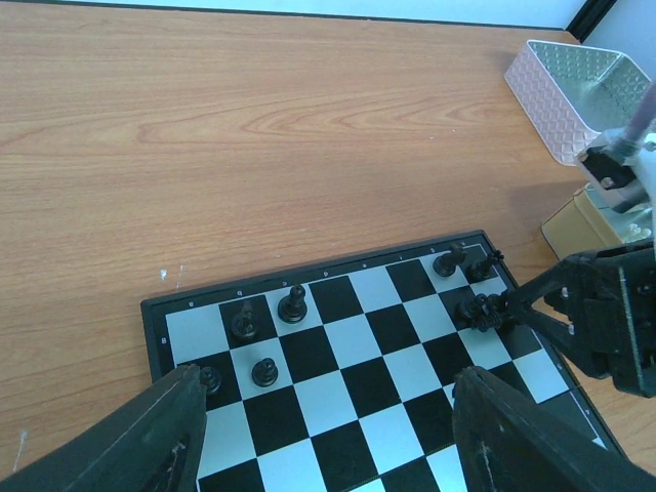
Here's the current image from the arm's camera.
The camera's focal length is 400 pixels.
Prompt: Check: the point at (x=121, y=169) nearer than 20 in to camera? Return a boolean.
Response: true

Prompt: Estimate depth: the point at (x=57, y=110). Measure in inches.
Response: Roughly 13.4 in from the viewpoint.

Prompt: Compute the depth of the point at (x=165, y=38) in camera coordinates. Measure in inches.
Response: 16.8 in.

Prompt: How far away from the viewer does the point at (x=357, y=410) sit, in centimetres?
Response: 24.4 cm.

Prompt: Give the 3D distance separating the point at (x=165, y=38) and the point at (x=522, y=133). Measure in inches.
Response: I get 16.6 in.

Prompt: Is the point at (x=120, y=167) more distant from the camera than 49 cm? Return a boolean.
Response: false

